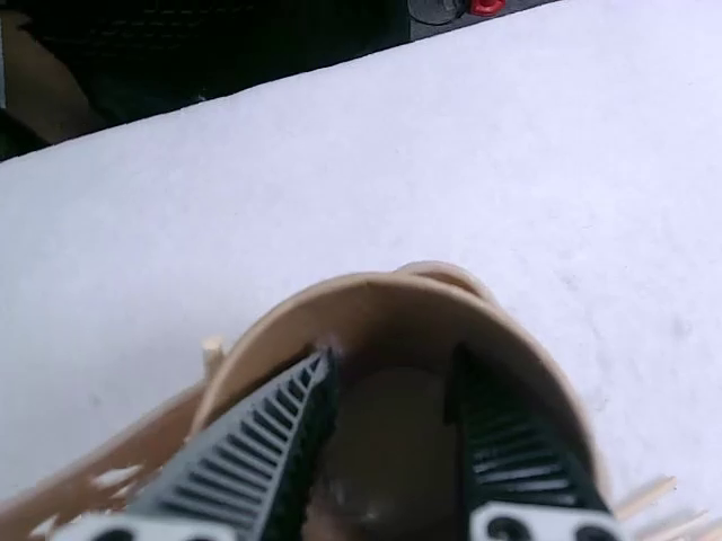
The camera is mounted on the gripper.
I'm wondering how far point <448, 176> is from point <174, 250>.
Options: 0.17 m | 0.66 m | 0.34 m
0.17 m
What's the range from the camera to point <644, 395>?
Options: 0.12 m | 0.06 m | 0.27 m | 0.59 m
0.27 m
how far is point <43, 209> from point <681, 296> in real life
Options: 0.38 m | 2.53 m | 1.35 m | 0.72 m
0.38 m
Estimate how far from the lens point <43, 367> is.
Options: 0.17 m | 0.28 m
0.28 m
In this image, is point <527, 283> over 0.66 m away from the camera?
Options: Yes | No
No
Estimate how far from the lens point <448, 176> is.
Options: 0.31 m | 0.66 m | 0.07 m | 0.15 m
0.31 m
